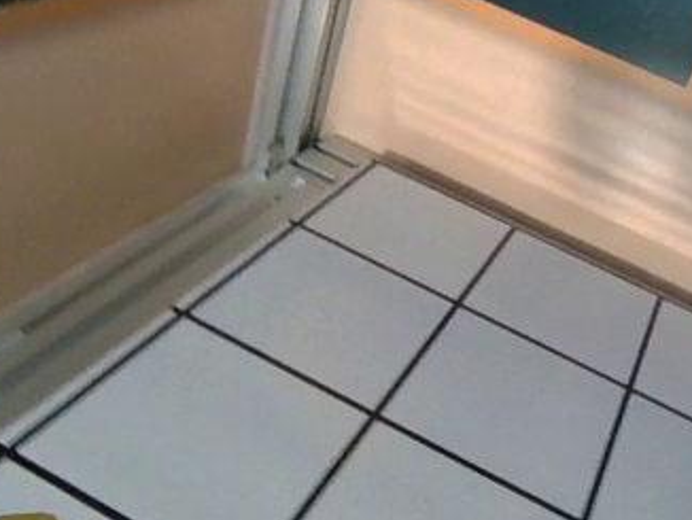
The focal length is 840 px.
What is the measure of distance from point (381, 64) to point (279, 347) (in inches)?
9.64

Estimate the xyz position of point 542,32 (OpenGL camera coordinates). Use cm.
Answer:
(11.9, 13.8, -49.8)

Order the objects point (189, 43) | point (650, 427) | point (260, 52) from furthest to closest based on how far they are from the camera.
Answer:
1. point (260, 52)
2. point (189, 43)
3. point (650, 427)

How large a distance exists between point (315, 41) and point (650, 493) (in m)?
0.347

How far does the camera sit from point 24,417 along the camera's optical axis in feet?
1.088

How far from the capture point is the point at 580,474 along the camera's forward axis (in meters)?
0.362

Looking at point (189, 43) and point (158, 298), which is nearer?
point (158, 298)

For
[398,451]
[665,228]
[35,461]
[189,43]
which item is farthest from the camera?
[665,228]

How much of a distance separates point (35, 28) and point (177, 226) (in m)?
0.123

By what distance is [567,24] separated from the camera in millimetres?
488

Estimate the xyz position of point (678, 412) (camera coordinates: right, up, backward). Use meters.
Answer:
(0.169, -0.078, -0.408)

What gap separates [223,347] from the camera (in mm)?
382

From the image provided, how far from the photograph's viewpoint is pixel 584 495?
35.2 cm

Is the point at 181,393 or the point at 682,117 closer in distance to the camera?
the point at 181,393

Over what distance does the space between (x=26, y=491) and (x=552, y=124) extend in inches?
14.11

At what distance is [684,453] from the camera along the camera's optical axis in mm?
384

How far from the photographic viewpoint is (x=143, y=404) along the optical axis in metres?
0.347

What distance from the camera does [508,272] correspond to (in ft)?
1.568

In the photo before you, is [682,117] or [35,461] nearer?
[35,461]

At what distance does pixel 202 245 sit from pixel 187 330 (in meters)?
0.066

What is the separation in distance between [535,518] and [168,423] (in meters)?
0.151

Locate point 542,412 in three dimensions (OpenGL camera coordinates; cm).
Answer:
(9.3, -7.2, -38.9)

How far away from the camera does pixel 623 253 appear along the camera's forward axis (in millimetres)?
528
